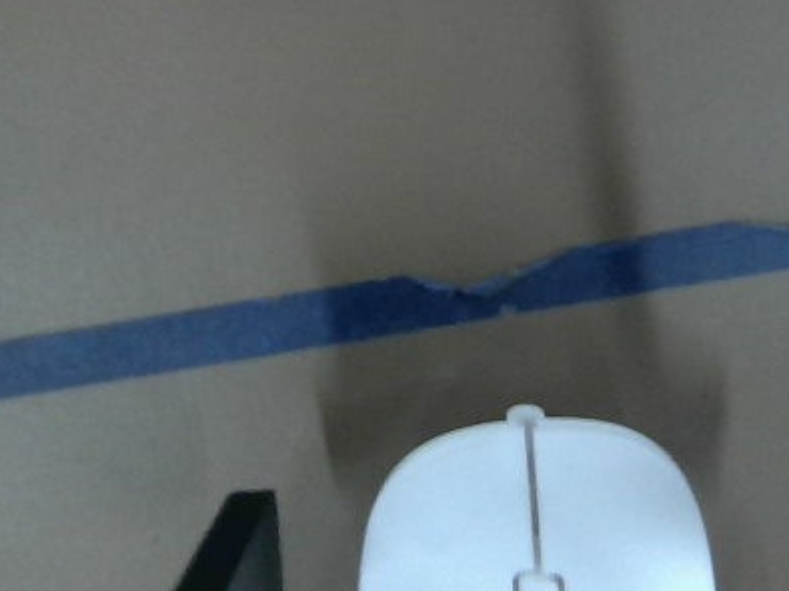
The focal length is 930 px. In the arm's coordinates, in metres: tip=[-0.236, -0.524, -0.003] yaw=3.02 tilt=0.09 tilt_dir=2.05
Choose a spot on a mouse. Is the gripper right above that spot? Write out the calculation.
Mouse: pixel (529, 531)
Where the gripper would land: (555, 505)
Offset right in the image ≈ -0.006 m
Offset up in the image ≈ 0.006 m (as if seen from straight overhead; perspective puts the point's pixel below the landing spot)
Image right, in the arm's axes = (cos(yaw), sin(yaw)) = (cos(3.02), sin(3.02)) = (-0.993, 0.121)
Image up, in the arm's axes = (-sin(yaw), cos(yaw)) = (-0.121, -0.993)
Move = offset right · image right + offset up · image up = -0.006 · (-0.993, 0.121) + 0.006 · (-0.121, -0.993) = (0.005, -0.007) m
Goal = tip + move = (-0.236, -0.524) + (0.005, -0.007) = (-0.231, -0.531) m
Distance to move = √(0.005² + (-0.007)²) = 0.009 m
Lined up (within 0.02 m)? 0.009 < 0.02, so yes
